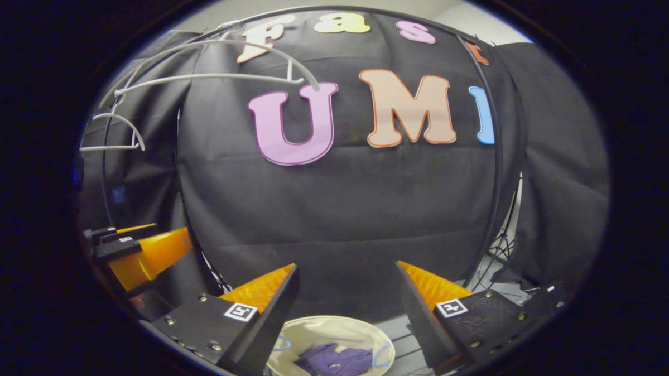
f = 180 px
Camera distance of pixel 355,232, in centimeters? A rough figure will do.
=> Roughly 58 cm.
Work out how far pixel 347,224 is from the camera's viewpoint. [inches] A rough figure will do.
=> It's about 23 in away.
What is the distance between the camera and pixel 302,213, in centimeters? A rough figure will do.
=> About 57 cm.
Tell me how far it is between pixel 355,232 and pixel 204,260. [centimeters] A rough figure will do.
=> ~63 cm
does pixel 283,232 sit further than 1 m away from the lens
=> no
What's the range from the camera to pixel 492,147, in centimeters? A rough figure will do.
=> Looks like 51 cm.
